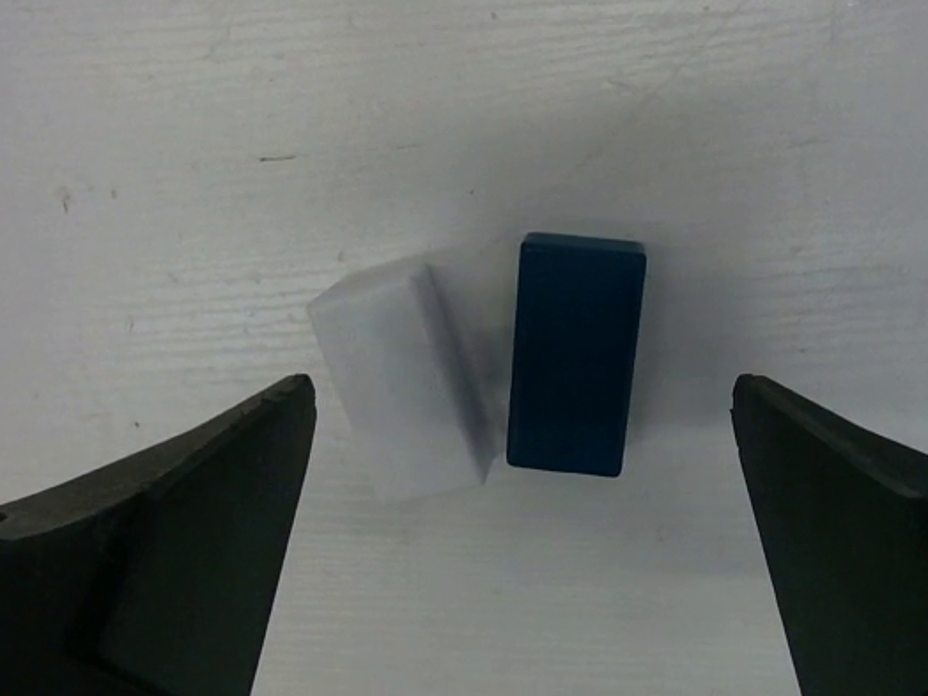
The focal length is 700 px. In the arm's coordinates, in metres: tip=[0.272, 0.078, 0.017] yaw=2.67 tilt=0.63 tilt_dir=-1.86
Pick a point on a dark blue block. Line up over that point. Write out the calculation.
Dark blue block: pixel (581, 282)
Where the gripper would land: (539, 347)
Error right in the picture ≈ 0.010 m
Error up in the picture ≈ 0.016 m
Picture right, in the arm's axes = (cos(yaw), sin(yaw)) = (cos(2.67), sin(2.67)) = (-0.891, 0.454)
Picture up, in the arm's axes = (-sin(yaw), cos(yaw)) = (-0.454, -0.891)
Move = error right × picture right + error up × picture up = 0.010 × (-0.891, 0.454) + 0.016 × (-0.454, -0.891) = (-0.016, -0.010) m
Goal = tip + move = (0.272, 0.078) + (-0.016, -0.010) = (0.256, 0.068) m
Distance to move = √((-0.016)² + (-0.010)²) = 0.019 m
Lined up before the move (within 0.02 m)? 0.019 < 0.02, so yes
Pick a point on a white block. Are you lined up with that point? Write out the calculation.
White block: pixel (411, 404)
Where the gripper would land: (539, 347)
Error right in the picture ≈ -0.032 m
Error up in the picture ≈ -0.015 m
Picture right, in the arm's axes = (cos(yaw), sin(yaw)) = (cos(2.67), sin(2.67)) = (-0.891, 0.454)
Picture up, in the arm's axes = (-sin(yaw), cos(yaw)) = (-0.454, -0.891)
Move = error right × picture right + error up × picture up = -0.032 × (-0.891, 0.454) + (-0.015) × (-0.454, -0.891) = (0.035, -0.001) m
Goal = tip + move = (0.272, 0.078) + (0.035, -0.001) = (0.307, 0.077) m
Distance to move = √(0.035² + (-0.001)²) = 0.035 m
Lined up (within 0.02 m)? 0.035 ≥ 0.02, so no
